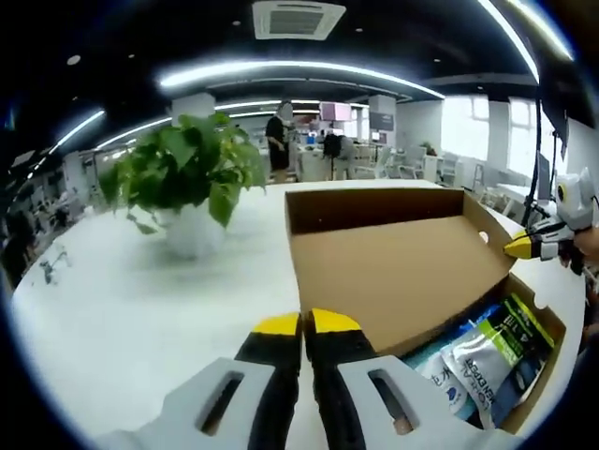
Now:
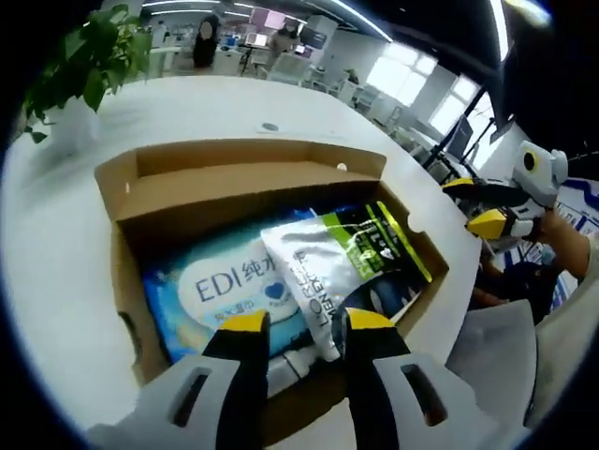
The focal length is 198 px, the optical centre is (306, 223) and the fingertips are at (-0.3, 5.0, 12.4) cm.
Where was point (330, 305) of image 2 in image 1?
[491, 393]
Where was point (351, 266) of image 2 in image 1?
[503, 359]
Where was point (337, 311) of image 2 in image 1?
[495, 396]
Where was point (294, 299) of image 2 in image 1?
[465, 396]
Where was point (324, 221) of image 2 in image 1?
[481, 329]
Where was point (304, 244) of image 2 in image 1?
[470, 351]
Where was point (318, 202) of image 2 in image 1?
[473, 311]
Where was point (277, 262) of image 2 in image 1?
[453, 372]
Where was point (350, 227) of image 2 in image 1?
[499, 327]
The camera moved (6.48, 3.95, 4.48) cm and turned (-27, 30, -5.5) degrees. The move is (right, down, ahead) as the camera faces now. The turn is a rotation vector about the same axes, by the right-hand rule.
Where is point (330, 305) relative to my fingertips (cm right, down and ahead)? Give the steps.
Match in image 1: (491, 393)
Lens distortion: too large to triangulate
Estimated depth ≈ 14.0 cm
Right of the camera ≈ 1.8 cm
Down from the camera ≈ 6.2 cm
Offset = (right, down, depth) - fingertips = (1.8, 6.2, 14.0) - (-0.3, 5.0, 12.4) = (2.1, 1.2, 1.6) cm
Is that point where the fingertips would close? no
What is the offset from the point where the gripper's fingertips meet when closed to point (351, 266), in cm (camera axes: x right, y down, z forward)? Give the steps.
Match in image 1: (503, 359)
Lens distortion: too large to triangulate
Estimated depth ≈ 16.6 cm
Right of the camera ≈ 3.9 cm
Down from the camera ≈ 3.8 cm
Offset = (right, down, depth) - fingertips = (3.9, 3.8, 16.6) - (-0.3, 5.0, 12.4) = (4.2, -1.2, 4.2) cm
Is that point where the fingertips would close? no
